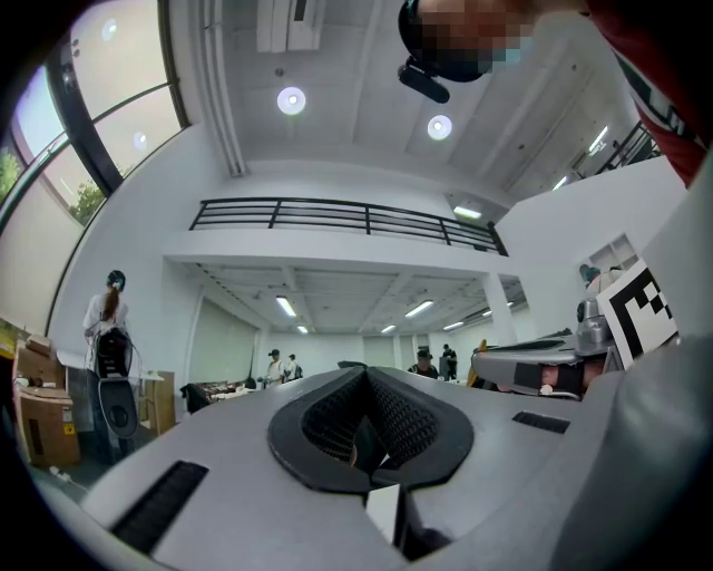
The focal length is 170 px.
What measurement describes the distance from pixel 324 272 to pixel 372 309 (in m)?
2.122

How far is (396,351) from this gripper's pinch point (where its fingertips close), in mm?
7140

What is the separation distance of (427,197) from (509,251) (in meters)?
2.143

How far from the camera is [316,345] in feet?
19.434

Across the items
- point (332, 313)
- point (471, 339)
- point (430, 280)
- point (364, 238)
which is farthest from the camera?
point (471, 339)

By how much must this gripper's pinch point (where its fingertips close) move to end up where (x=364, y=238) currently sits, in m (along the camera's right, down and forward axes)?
(0.032, -0.668, 2.087)

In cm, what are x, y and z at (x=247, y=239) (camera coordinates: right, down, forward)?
(-146.4, -57.6, 188.0)

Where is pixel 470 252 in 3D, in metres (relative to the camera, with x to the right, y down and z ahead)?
(1.820, -0.526, 2.504)

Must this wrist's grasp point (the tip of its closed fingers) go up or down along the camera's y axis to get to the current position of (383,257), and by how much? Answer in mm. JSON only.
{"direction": "up", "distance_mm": 402}

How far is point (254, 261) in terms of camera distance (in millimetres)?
1933

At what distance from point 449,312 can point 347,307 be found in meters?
3.488

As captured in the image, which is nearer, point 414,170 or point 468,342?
point 414,170

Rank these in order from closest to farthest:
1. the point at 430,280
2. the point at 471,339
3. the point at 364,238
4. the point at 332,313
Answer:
the point at 364,238
the point at 430,280
the point at 332,313
the point at 471,339

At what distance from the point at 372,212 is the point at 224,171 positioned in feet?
10.859

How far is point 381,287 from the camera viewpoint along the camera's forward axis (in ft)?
10.921

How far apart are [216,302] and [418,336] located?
7268mm

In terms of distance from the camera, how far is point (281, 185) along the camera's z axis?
2789 mm

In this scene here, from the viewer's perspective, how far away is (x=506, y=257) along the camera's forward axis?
2.717 metres

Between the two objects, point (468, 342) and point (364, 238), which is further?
point (468, 342)

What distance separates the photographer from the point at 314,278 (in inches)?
113.11

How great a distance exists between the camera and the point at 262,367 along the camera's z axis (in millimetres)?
4750

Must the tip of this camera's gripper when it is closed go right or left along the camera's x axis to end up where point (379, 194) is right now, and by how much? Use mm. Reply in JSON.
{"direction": "right", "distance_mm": 339}

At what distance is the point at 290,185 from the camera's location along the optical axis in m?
2.821

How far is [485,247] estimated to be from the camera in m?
3.013

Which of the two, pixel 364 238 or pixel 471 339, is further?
pixel 471 339

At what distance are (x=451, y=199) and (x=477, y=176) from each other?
1.215 metres

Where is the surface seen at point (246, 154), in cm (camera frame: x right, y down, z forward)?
(-254.7, -287.1, 273.1)
